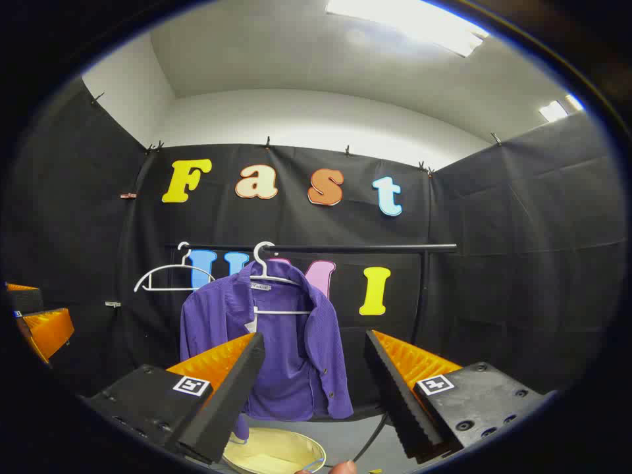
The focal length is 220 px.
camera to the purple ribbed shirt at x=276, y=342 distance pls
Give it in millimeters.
476mm

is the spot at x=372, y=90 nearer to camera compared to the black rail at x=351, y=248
no

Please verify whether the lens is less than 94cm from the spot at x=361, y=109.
no

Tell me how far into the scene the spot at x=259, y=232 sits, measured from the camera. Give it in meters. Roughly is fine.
1.03m

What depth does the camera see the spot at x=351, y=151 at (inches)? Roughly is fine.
52in

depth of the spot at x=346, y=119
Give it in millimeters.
1586mm

